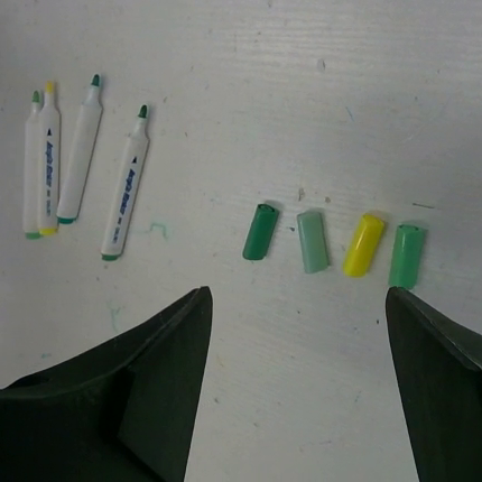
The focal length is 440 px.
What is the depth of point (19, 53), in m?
0.305
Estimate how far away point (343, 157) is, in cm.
21.7
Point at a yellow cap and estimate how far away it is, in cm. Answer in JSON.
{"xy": [367, 235], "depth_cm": 21.2}
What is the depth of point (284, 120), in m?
0.227
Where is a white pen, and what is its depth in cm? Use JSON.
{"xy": [138, 142], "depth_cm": 26.6}
